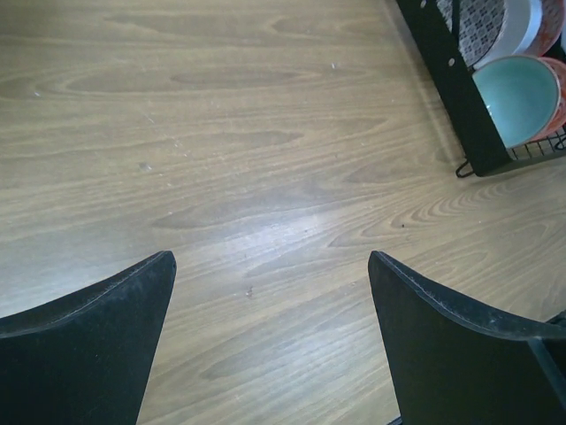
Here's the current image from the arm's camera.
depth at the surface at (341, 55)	46 centimetres.
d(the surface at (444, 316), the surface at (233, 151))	31 centimetres.
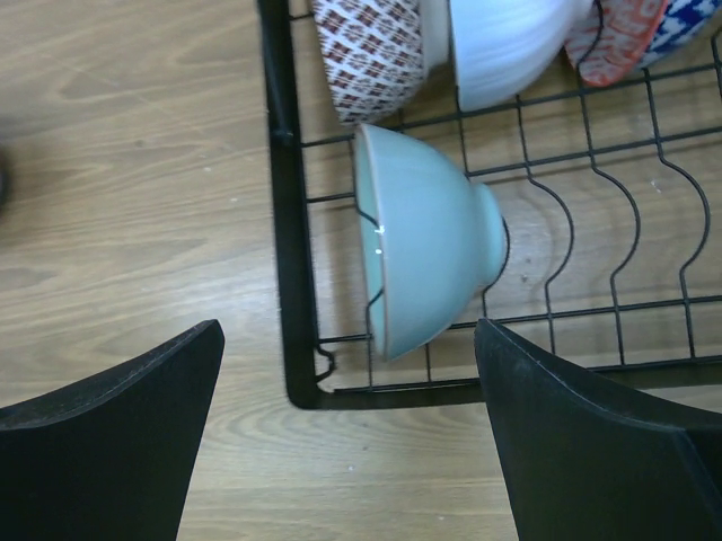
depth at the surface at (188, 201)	33 centimetres.
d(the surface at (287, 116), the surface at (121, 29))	21 centimetres.
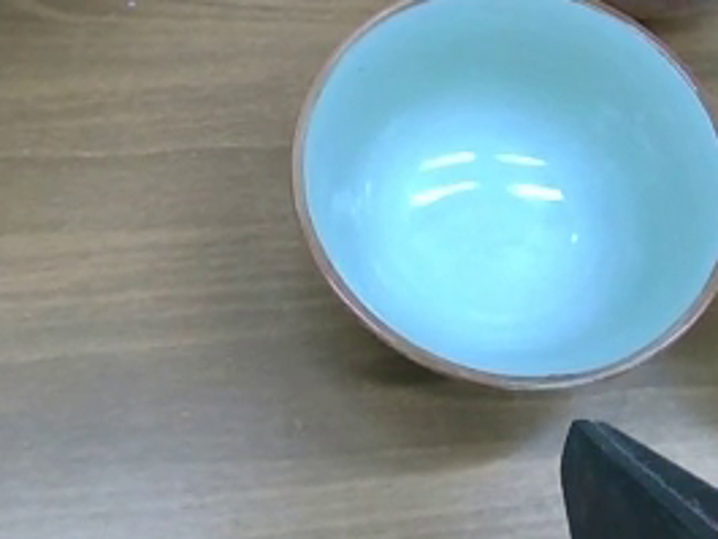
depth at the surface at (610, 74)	31 centimetres.
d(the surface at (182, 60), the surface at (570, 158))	13 centimetres.
